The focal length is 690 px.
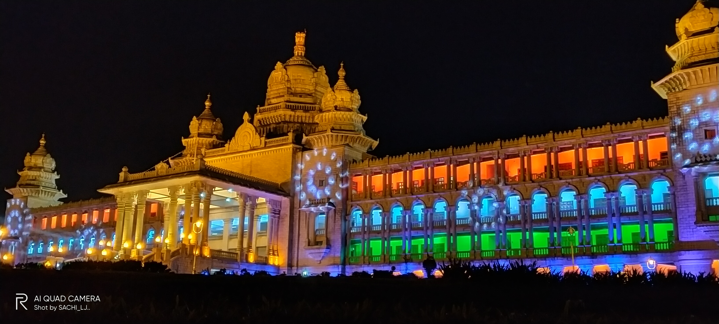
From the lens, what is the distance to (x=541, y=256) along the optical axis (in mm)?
51562

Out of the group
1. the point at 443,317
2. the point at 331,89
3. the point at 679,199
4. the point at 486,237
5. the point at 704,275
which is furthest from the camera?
the point at 331,89

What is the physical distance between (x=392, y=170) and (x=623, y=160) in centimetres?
2025

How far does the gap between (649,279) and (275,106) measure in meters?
54.6

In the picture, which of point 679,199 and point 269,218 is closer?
point 679,199

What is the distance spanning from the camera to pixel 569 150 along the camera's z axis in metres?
53.9

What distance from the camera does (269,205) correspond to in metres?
64.6

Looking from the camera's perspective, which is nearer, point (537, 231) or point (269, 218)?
point (537, 231)

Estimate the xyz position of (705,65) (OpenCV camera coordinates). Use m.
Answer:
(23.11, -6.44, 46.06)

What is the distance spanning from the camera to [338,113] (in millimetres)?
65188

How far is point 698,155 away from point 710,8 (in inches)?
412

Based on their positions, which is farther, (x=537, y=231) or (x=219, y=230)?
(x=219, y=230)

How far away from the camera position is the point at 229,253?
192 ft

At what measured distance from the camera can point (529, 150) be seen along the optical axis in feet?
180

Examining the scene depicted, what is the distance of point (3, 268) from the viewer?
2461 centimetres

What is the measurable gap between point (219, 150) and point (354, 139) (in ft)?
53.2

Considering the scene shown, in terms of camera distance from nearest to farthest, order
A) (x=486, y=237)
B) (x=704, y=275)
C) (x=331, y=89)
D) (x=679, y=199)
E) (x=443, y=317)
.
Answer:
(x=443, y=317)
(x=704, y=275)
(x=679, y=199)
(x=486, y=237)
(x=331, y=89)

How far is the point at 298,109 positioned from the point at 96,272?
50053 mm

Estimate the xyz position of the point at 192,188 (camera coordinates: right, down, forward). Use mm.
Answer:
(-14068, 2253, 58031)

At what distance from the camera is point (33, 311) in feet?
55.6

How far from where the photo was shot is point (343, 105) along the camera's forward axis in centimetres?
6600

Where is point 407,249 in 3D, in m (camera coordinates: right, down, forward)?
(4.18, 7.64, 59.81)

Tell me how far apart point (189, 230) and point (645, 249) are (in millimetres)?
36240
